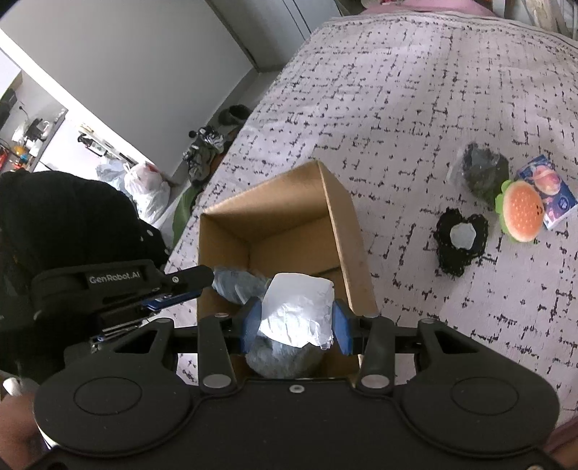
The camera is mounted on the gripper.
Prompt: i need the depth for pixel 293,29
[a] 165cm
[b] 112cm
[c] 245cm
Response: [b] 112cm

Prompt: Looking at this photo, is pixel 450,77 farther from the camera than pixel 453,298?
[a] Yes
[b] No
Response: [a] Yes

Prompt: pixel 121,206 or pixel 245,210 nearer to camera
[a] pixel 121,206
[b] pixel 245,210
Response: [b] pixel 245,210

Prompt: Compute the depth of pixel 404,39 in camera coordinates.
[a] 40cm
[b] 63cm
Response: [a] 40cm

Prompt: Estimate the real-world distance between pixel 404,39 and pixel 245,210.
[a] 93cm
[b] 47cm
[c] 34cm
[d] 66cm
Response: [b] 47cm

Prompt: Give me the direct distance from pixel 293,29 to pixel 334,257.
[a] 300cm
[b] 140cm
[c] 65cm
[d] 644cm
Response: [b] 140cm

